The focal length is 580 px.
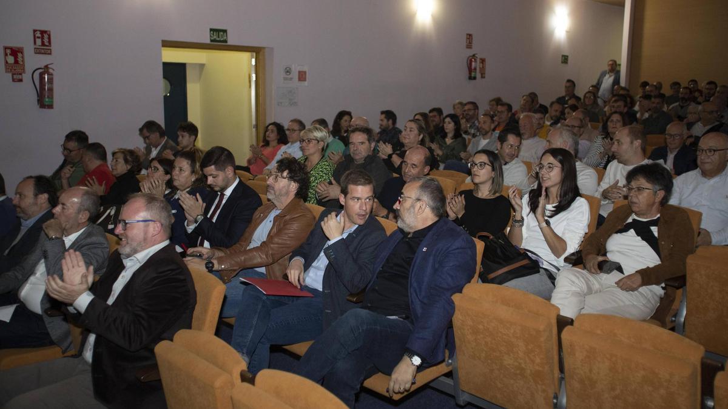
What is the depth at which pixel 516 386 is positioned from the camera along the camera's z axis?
2445 mm

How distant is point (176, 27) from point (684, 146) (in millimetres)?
6507

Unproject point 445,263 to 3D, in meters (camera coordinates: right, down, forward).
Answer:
(0.37, 0.27, 2.62)

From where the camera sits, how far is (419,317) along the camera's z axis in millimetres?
2588

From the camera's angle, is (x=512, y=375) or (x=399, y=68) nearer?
(x=512, y=375)

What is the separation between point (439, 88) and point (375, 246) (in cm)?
900

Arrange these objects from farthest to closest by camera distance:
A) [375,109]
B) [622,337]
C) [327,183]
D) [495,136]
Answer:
[375,109] > [495,136] > [327,183] > [622,337]

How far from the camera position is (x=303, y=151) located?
5.41m

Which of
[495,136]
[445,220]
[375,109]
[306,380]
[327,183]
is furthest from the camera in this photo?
[375,109]

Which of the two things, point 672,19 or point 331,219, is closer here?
point 331,219

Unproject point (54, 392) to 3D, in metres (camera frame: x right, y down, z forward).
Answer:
(-1.31, 0.80, 2.46)

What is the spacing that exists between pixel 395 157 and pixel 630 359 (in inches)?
170

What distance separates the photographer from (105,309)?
227cm

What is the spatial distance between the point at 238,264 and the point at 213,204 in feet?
2.83

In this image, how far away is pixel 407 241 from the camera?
2.89 metres

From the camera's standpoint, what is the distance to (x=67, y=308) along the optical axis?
9.28 feet

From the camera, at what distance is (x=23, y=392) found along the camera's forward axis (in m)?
2.71

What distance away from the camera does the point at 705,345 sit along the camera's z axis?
290 cm

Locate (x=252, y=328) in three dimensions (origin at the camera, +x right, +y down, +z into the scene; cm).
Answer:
(-58, 64, 300)

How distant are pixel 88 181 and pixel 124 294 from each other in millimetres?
3522

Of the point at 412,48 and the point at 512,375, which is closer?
the point at 512,375

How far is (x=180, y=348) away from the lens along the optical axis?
6.63 feet

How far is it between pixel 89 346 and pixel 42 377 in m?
0.37
